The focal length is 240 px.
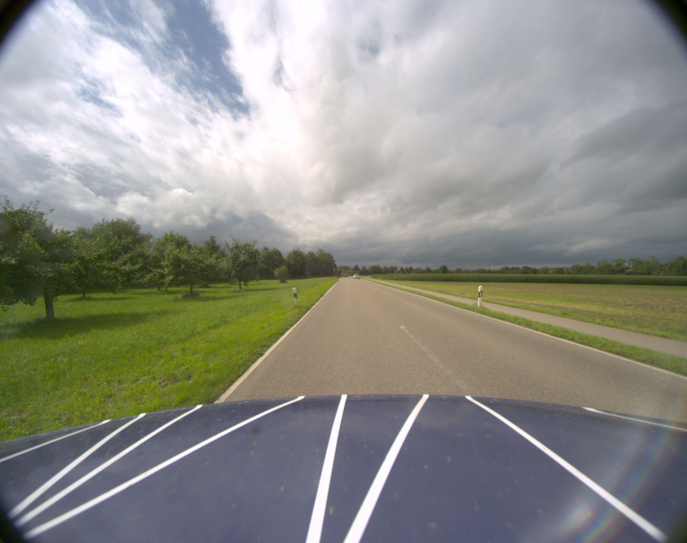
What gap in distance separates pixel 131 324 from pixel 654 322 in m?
24.6

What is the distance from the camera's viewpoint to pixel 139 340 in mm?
6717

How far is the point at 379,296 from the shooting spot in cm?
1642

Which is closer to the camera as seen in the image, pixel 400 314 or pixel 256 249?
pixel 400 314

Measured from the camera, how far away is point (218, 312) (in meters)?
11.1

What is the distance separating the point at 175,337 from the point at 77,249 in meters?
8.92

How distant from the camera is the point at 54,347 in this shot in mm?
7111

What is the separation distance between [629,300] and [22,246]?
45.8 metres

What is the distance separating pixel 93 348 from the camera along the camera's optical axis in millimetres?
5940

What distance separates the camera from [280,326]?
7.52m

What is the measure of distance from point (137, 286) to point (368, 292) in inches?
1520

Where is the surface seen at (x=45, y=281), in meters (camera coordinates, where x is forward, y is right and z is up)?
(8.90, -11.03, -0.27)

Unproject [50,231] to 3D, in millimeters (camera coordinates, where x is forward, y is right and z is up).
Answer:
(9678, -11821, 1721)

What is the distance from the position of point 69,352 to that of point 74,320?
29.0 feet

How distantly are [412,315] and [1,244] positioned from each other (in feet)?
53.2

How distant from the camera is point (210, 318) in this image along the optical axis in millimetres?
9764

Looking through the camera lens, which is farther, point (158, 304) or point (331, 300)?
point (158, 304)

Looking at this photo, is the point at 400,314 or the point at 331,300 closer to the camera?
the point at 400,314

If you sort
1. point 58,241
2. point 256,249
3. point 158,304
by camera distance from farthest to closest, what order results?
point 256,249 → point 158,304 → point 58,241

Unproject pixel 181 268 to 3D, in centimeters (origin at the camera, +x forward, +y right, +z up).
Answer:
(1854, -1252, 43)

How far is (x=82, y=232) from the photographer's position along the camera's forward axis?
3770cm

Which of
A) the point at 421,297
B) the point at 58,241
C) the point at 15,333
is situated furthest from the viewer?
the point at 421,297

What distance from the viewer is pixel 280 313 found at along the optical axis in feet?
33.8
